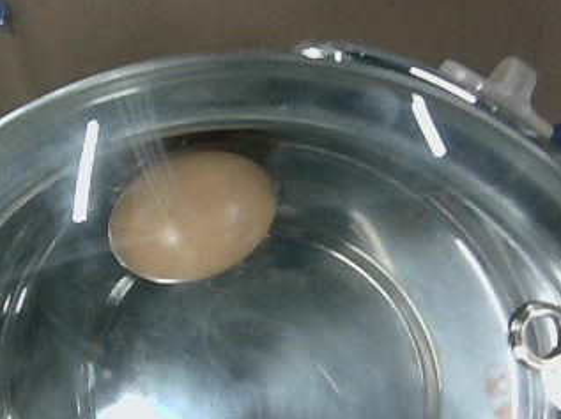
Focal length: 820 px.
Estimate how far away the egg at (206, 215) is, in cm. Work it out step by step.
Physical size ~ 5.4 cm
Endpoints: (112, 215), (273, 215)
Size in the image = 273 - 112 = 161 px
Distance = focal length * physical size / size in the image = 820 * 5.4 / 161 = 27.5 cm
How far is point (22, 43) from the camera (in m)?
0.34
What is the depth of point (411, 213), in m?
0.27
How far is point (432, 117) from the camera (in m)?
0.22
